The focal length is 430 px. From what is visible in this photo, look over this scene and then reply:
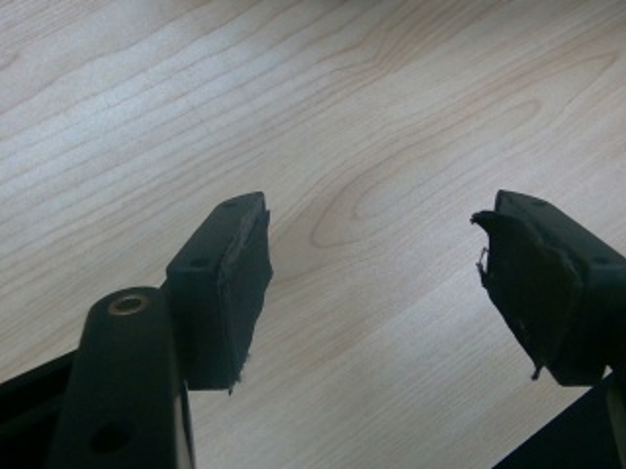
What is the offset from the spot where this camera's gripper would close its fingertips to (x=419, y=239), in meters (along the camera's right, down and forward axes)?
(0.033, 0.007, 0.080)

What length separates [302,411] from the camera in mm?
182

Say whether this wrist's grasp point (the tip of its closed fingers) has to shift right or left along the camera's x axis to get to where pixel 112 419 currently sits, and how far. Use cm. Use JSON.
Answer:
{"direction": "left", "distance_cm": 4.0}

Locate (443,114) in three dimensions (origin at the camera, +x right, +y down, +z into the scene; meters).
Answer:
(0.059, -0.055, 0.189)

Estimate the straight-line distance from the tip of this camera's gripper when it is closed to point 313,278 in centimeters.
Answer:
8.2

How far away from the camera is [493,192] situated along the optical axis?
189 millimetres

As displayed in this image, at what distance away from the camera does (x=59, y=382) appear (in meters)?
0.07

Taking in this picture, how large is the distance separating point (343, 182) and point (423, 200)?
0.04m

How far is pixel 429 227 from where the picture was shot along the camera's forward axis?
18.7cm

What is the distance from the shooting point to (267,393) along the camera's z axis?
18.2cm

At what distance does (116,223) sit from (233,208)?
0.10 meters

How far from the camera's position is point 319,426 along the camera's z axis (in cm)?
18.2

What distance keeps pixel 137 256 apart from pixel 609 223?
21.4cm

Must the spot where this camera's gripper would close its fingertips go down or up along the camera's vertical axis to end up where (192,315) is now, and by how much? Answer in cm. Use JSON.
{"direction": "down", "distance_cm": 2.0}

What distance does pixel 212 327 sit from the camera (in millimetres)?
81

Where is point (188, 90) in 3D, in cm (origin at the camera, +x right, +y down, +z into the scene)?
(-5.2, -6.1, 18.5)

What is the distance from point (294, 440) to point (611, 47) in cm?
23.7

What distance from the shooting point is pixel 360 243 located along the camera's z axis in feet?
0.61

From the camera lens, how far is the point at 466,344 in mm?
186

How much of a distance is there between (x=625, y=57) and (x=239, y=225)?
0.701ft

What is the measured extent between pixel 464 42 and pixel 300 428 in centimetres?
18.8

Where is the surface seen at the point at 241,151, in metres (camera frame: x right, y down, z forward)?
(-0.030, -0.035, 0.185)
